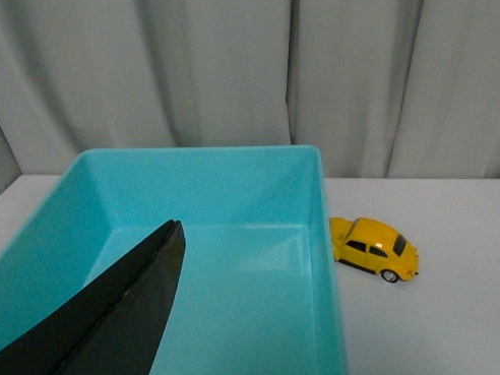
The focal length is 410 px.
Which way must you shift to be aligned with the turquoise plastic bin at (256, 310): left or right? Left
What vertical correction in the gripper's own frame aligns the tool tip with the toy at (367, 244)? Down: 21.4 centimetres
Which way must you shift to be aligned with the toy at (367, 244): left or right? Right
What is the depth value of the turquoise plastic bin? 36.5 centimetres
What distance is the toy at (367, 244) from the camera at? 38.9 centimetres
